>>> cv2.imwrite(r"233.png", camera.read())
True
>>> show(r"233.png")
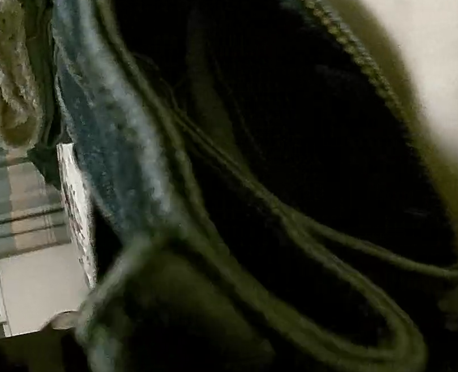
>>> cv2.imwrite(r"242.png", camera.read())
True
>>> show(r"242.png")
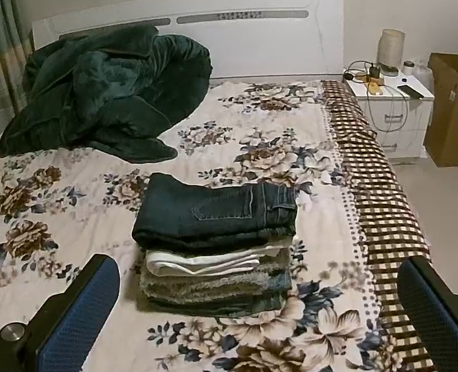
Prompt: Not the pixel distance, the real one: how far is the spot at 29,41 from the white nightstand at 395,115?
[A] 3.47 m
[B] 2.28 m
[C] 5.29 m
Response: B

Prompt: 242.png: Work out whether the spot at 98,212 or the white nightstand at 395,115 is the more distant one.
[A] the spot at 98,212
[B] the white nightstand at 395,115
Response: B

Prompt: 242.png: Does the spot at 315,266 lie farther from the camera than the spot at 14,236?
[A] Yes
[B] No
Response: B

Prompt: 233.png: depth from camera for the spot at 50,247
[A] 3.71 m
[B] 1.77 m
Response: B

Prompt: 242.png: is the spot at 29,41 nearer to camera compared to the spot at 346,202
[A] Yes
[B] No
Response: B

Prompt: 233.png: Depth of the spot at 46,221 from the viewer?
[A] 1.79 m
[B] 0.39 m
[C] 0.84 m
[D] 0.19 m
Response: A

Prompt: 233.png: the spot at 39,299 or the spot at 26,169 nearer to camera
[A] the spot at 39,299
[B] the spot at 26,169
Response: A

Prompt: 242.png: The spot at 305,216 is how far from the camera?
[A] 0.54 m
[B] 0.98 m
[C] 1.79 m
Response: B

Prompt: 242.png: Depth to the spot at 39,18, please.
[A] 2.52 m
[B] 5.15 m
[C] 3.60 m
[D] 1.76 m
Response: D

